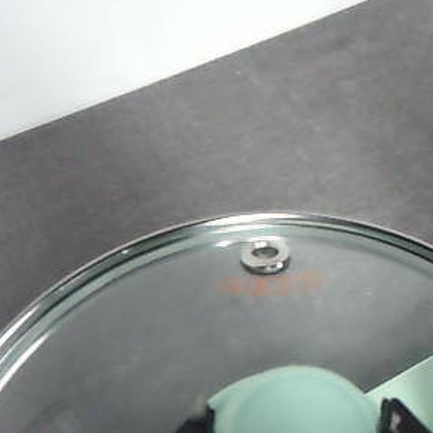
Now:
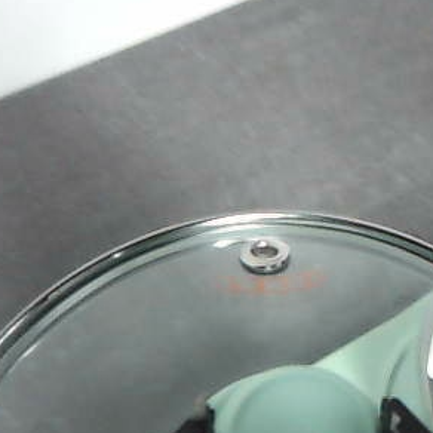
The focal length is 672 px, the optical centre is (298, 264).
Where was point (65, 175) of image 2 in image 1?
[124, 194]
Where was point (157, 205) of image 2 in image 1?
hidden
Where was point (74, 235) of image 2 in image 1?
hidden
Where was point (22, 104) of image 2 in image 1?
[83, 123]
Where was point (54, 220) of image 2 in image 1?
[113, 237]
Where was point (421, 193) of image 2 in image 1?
out of view
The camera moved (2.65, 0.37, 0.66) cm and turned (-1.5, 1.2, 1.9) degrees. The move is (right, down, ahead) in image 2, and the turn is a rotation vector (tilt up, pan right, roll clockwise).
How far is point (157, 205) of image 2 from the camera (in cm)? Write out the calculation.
In image 1: hidden, so can't triangulate
Depth ≈ 47.3 cm
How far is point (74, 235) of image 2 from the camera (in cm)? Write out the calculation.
In image 1: hidden, so can't triangulate
Depth ≈ 45.7 cm
